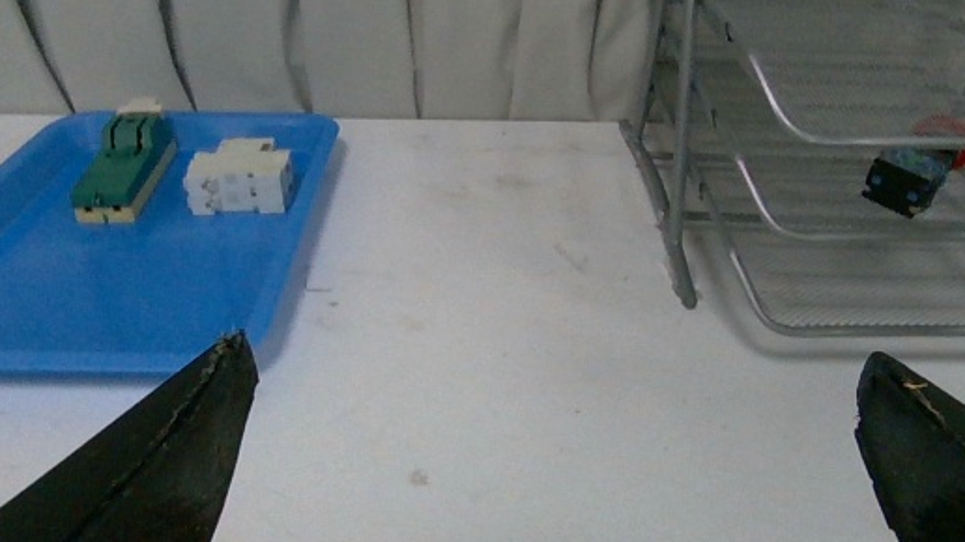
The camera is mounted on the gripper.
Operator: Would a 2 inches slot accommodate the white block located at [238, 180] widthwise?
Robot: nope
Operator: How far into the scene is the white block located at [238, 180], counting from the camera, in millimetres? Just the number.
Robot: 584
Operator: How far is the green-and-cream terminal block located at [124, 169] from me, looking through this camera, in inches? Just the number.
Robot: 23.6
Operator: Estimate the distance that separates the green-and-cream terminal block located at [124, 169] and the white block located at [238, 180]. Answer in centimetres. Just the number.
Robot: 9.9
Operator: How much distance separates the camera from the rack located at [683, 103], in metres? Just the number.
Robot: 0.526
